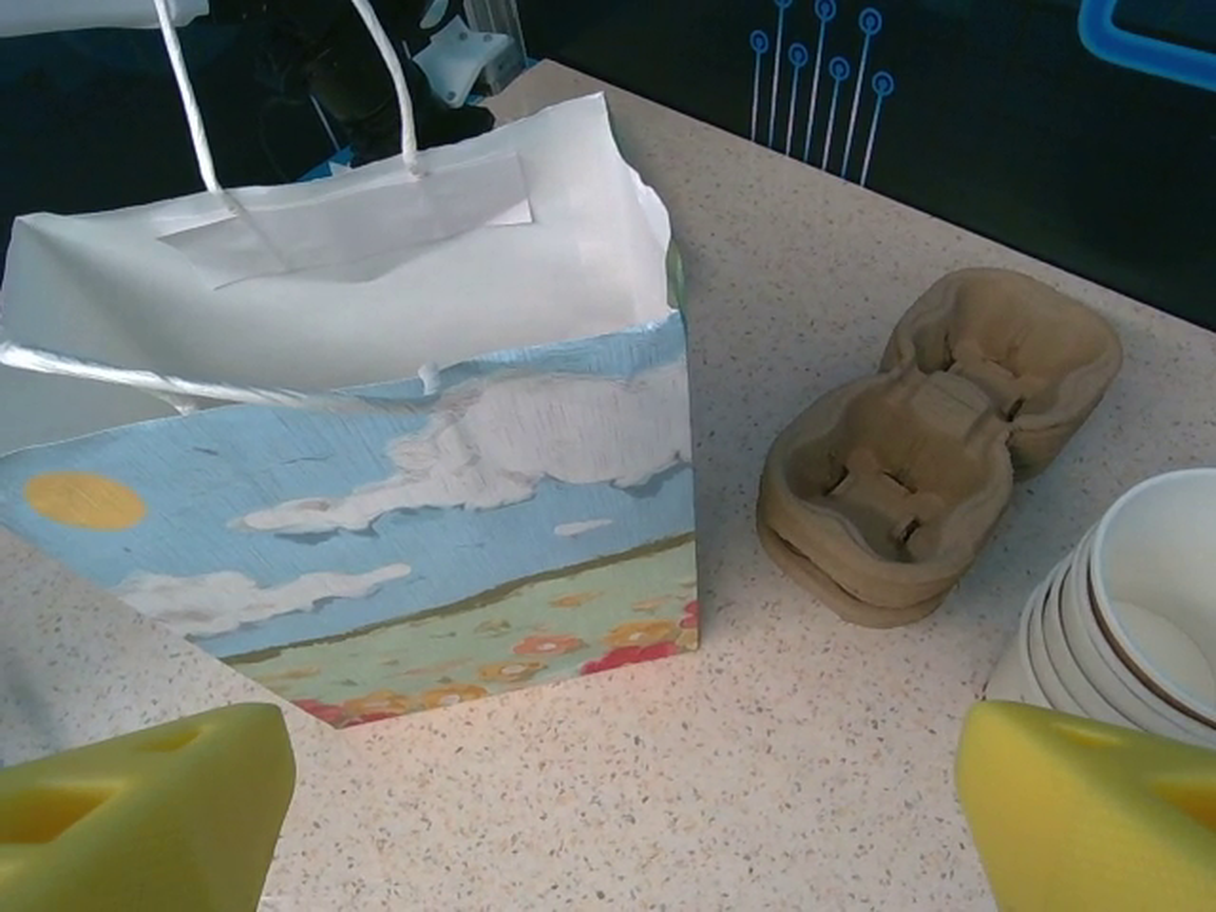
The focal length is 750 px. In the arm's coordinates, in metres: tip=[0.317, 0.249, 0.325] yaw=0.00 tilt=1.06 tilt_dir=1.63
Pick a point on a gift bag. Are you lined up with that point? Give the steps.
Gift bag: at (380, 512)
Where the gripper would land, going straight down: (688, 908)
Error right in the picture ~ -0.088 m
Error up in the picture ~ 0.099 m
Picture right, in the arm's axes = (cos(yaw), sin(yaw)) = (cos(0.00), sin(0.00)) = (1.000, 0.000)
Picture up, in the arm's axes = (-sin(yaw), cos(yaw)) = (0.000, 1.000)
Move = error right * picture right + error up * picture up = -0.088 * (1.000, 0.000) + 0.099 * (0.000, 1.000) = (-0.088, 0.099) m
Goal = tip + move = (0.317, 0.249) + (-0.088, 0.099) = (0.229, 0.348) m
Distance to move = sqrt((-0.088)**2 + 0.099**2) = 0.132 m
Lined up (within 0.02 m)? 0.132 >= 0.02, so no
